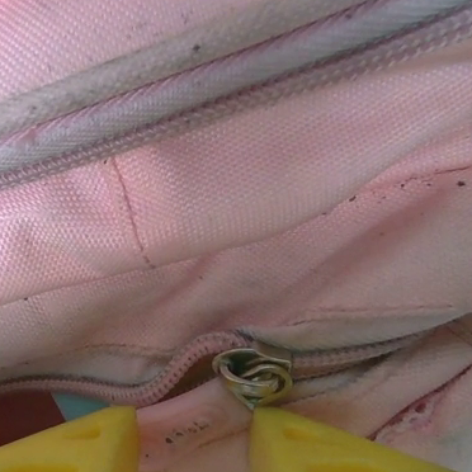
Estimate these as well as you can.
Not the length, the width: how wide is the metal zip slider (cm)? Use a full sentence.
Answer:
The real-world width of the metal zip slider is close to 1.1 cm.
Camera-to-metal zip slider range (cm)? Use a full sentence.
Answer:
Seen from the camera, the metal zip slider lies at a depth of 8.8 cm.
